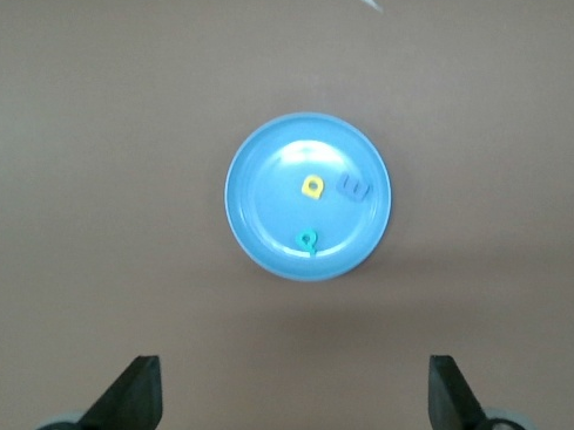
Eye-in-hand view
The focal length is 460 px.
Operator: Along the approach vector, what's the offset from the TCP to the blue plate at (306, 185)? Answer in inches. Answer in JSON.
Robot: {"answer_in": 15.4}
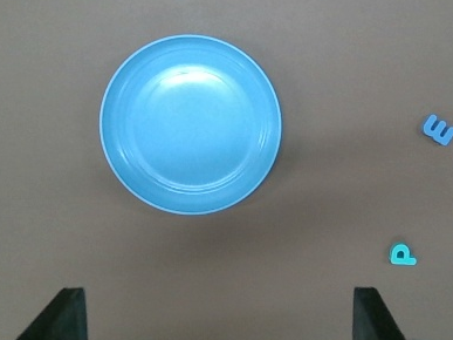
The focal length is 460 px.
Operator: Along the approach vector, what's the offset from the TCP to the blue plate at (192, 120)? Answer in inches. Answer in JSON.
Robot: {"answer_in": 13.8}
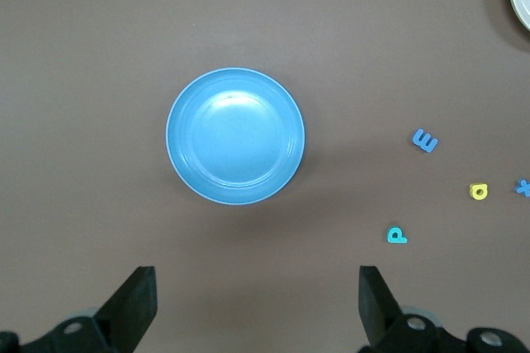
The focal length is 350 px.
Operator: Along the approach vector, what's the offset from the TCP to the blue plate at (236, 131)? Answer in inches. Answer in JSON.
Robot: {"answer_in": 13.7}
